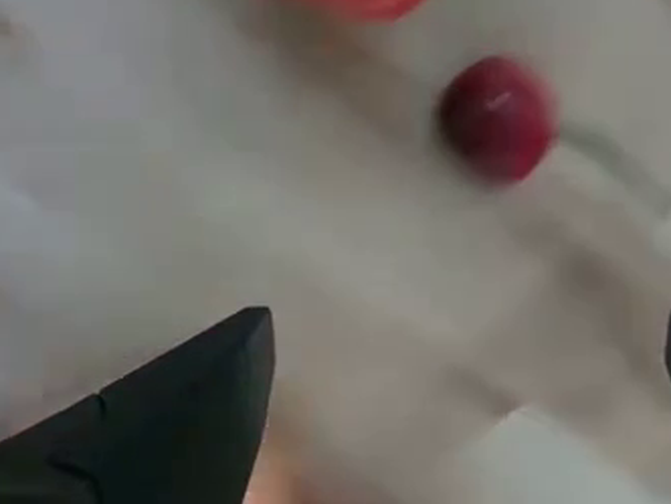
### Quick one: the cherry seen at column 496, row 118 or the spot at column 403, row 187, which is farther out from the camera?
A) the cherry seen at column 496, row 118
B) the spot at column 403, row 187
B

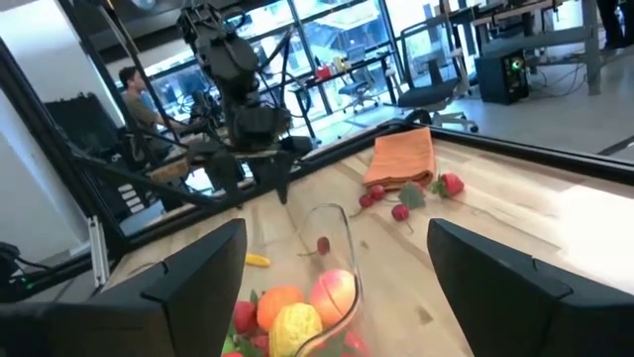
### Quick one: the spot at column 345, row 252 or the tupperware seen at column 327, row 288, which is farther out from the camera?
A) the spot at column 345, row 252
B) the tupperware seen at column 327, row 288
A

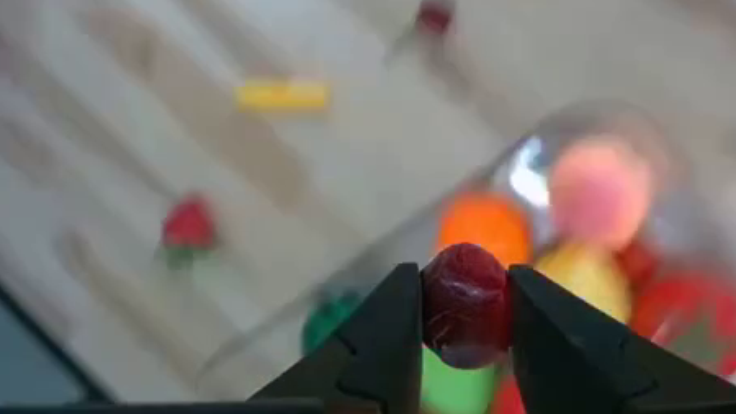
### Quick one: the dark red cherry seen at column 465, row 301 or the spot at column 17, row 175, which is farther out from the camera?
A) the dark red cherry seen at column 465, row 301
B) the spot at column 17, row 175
B

